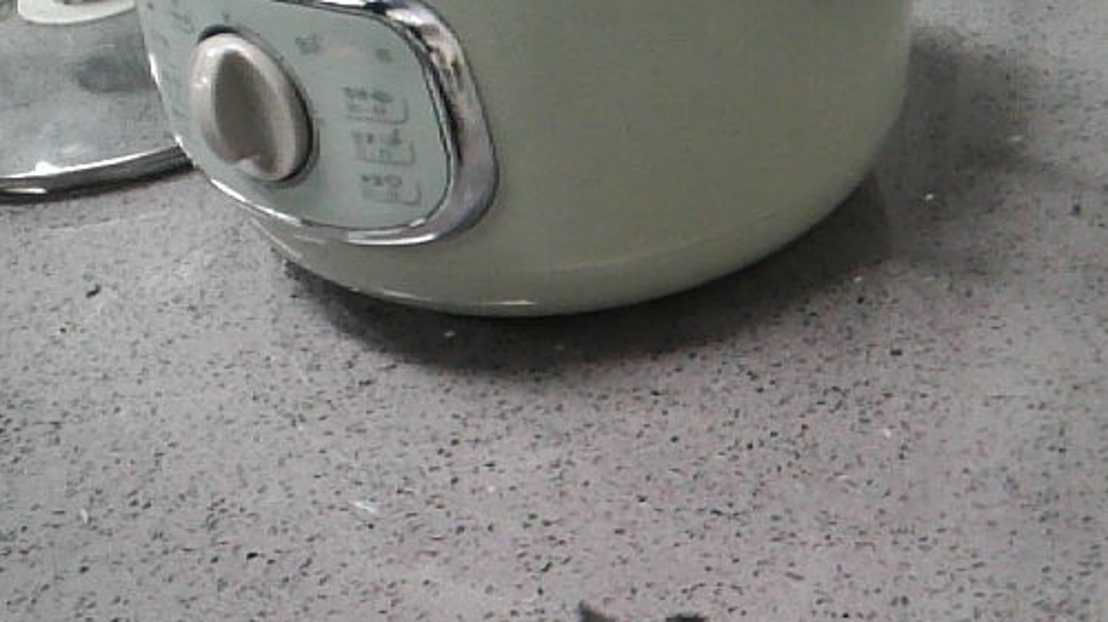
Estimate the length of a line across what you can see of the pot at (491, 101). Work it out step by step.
Physical size ≈ 21.4 cm
Edges: (165, 101), (900, 101)
Size in the image = 900 - 165 = 735 px
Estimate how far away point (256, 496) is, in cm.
29.6
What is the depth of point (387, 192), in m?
0.28
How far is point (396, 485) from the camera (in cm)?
29.5
